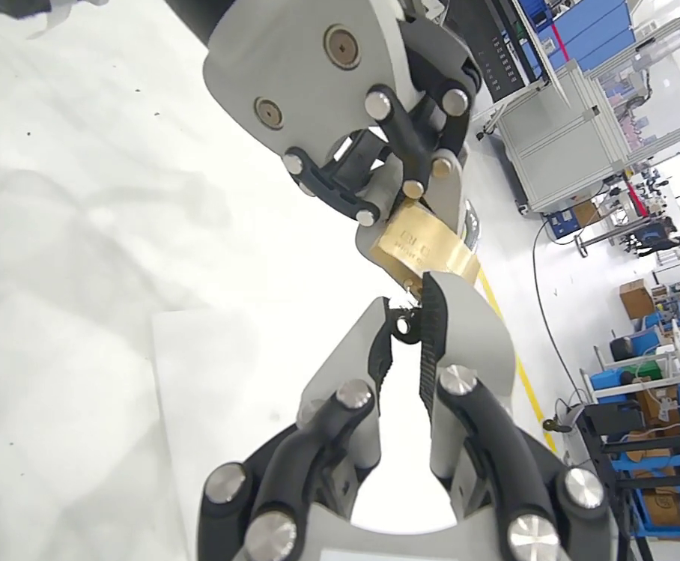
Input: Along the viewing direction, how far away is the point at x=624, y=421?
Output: 179.1 centimeters
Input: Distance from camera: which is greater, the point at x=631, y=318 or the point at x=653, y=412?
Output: the point at x=631, y=318
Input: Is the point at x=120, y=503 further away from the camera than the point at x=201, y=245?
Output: no
